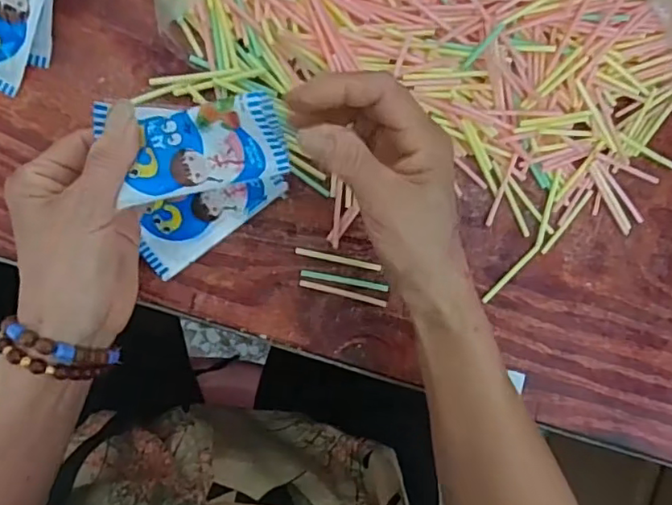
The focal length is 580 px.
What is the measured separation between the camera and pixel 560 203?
0.435 metres

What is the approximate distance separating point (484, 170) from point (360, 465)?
25.2 cm

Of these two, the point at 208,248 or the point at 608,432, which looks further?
the point at 608,432

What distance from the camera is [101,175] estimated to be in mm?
303

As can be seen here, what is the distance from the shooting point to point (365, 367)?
409 millimetres

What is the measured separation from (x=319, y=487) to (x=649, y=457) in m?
0.255

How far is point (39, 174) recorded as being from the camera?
0.303 m

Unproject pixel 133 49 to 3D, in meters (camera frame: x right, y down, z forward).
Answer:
(-0.136, -0.136, 0.398)

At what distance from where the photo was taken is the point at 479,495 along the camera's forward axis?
0.331m

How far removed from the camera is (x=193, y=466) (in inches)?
16.07

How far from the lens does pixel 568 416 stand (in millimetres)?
430

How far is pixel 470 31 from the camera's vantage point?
0.415 meters

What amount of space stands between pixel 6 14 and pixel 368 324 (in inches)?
11.95

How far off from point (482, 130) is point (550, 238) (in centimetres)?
9.7

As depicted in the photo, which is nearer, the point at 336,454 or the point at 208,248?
the point at 208,248

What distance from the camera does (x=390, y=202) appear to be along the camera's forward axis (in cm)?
30.1

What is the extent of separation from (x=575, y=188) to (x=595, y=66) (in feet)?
0.291

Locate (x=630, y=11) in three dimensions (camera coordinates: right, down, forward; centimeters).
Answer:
(21.0, -17.0, 41.7)

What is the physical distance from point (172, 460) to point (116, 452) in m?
0.041

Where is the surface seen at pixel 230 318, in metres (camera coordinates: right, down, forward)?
(-0.072, 0.046, 0.396)

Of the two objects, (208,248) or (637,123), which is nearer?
(208,248)
